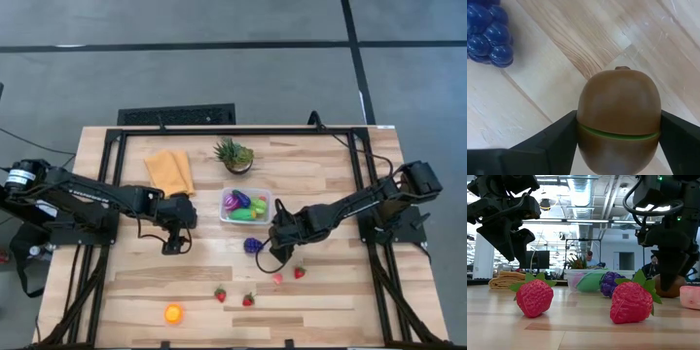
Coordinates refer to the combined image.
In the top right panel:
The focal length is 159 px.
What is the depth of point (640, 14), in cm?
11.7
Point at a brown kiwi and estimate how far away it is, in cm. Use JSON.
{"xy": [619, 123], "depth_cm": 7.9}
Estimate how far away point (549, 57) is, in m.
0.12
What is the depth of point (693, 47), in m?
0.12
